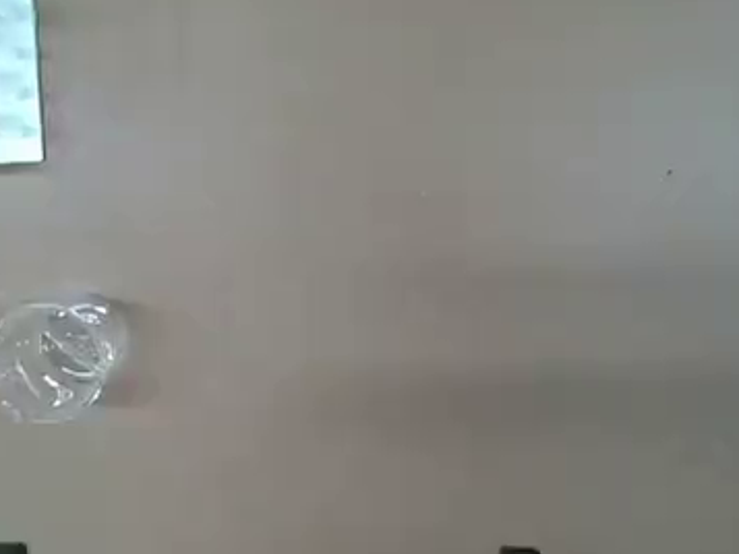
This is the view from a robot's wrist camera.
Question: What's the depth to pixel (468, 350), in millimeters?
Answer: 622 mm.

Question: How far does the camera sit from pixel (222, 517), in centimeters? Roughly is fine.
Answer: 61 cm.

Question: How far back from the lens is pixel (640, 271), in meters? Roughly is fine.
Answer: 0.63 m.

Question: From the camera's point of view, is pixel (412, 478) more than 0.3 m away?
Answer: Yes.

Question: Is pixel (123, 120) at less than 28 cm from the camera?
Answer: No.

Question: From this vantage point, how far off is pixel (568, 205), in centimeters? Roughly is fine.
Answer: 62 cm.

